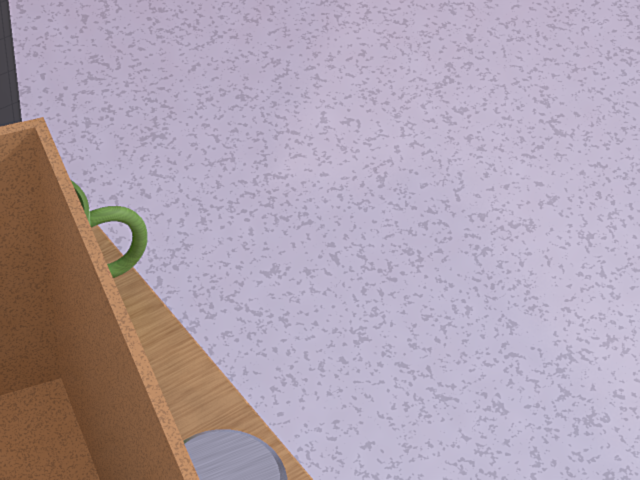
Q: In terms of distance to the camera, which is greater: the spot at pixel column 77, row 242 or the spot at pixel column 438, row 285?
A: The spot at pixel column 438, row 285 is more distant.
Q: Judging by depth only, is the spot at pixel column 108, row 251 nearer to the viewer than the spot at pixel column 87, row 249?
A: No.
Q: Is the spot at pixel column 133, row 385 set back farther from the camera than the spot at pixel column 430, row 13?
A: No.
